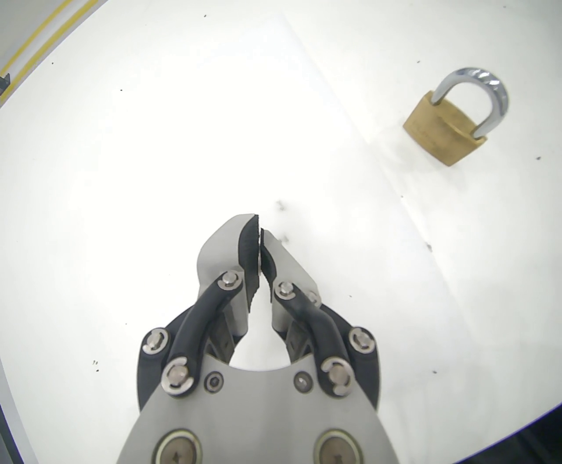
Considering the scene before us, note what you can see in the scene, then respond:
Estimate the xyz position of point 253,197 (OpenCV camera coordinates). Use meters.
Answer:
(-0.010, -0.031, 0.177)

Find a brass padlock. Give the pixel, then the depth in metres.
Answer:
[445, 130], 0.128 metres

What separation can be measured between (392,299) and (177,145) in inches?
8.83

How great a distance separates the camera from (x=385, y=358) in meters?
0.14

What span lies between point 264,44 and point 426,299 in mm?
253

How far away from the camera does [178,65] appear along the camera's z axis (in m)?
0.20

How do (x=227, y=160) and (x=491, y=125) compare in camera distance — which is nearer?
(x=491, y=125)

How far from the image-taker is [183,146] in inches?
7.67

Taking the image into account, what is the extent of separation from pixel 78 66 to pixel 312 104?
29.4cm

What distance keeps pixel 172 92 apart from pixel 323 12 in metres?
0.16

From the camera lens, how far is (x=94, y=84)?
0.22 m

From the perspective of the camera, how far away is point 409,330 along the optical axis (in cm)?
14.3

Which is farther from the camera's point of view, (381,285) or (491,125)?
(381,285)

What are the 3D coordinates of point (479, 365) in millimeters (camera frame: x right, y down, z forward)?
(149, 91, 132)

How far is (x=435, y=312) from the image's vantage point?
141mm

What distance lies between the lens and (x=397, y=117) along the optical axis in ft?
0.53

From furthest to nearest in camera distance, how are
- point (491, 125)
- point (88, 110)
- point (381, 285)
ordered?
point (88, 110)
point (381, 285)
point (491, 125)

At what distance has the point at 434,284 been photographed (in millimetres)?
143
